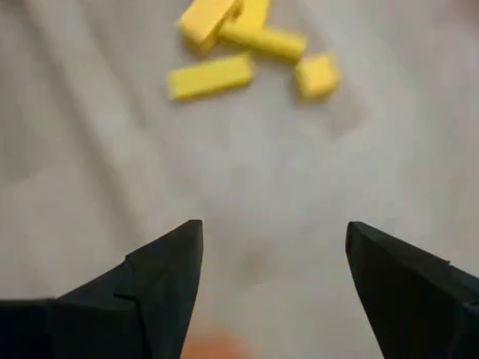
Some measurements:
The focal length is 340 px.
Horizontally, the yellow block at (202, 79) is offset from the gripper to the left.
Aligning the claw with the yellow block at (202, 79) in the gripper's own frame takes 5.1 centimetres to the left and 2.9 centimetres up.
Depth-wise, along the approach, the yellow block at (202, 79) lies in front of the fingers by 21.7 centimetres.
